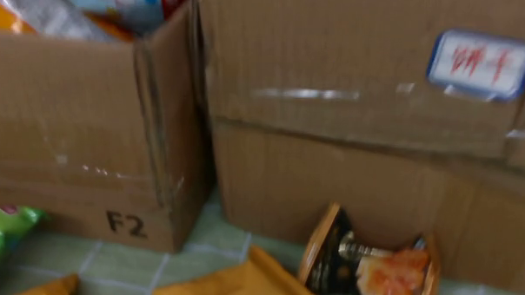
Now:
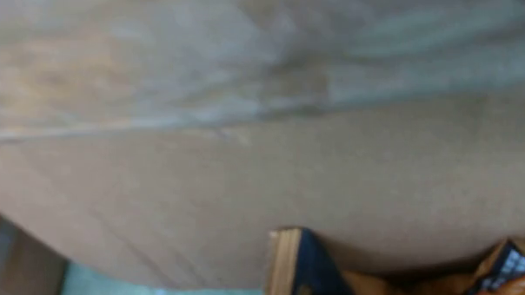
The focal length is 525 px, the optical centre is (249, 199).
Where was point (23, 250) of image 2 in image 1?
[200, 186]
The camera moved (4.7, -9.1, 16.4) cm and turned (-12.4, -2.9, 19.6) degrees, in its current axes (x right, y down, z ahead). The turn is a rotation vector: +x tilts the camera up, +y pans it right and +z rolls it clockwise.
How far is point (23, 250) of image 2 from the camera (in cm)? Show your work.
Same point in image 1: (200, 186)
Lens distortion: small
With the camera's turn undone = (200, 186) rotated by (12.4, 2.9, -19.6) degrees = (204, 86)
Shift in x = 204 - 23 = 181 px
Pixels from centre = 204 - 249 = -45 px
Depth = (focal length × move right - pixels from centre × move ahead) / shift = (525 × 4.7 - (-45) × 16.4) / 181 = (2467.5 - (-738)) / 181 = 3205.5 / 181 = 17.7 cm
